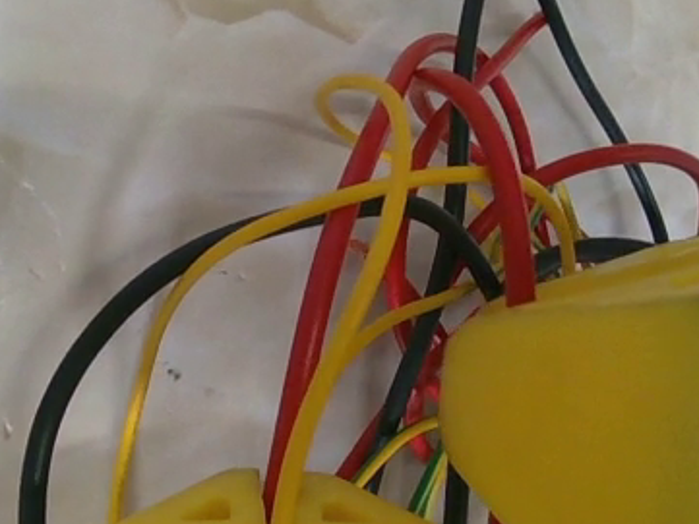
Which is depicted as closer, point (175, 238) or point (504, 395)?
point (504, 395)

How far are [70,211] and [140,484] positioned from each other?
0.133ft

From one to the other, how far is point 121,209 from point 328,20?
0.173 feet

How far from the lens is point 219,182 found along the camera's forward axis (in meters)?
0.12

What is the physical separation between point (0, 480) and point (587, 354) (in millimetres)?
75

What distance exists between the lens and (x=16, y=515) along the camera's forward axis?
97mm

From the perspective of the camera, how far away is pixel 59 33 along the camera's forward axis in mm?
102

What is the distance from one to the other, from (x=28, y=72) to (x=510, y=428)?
0.249 feet

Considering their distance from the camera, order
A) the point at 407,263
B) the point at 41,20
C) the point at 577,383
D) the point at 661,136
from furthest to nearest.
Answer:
1. the point at 661,136
2. the point at 407,263
3. the point at 41,20
4. the point at 577,383

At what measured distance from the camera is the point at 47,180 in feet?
0.33

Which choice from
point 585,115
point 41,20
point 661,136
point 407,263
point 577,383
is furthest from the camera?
point 661,136

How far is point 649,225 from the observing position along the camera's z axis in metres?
0.20

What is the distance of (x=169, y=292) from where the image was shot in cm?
10.9

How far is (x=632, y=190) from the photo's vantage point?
7.70 inches

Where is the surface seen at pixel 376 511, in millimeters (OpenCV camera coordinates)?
(3, 26, 82)

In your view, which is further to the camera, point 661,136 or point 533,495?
point 661,136

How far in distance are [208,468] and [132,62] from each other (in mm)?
62

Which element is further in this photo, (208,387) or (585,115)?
(585,115)

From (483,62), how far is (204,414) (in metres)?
0.09

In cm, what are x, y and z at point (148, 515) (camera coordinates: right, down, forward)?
(-2.1, 2.6, 7.8)

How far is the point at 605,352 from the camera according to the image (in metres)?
0.06

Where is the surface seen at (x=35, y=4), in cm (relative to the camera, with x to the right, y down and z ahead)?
(-4.3, -3.6, 10.0)

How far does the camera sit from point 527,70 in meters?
0.17
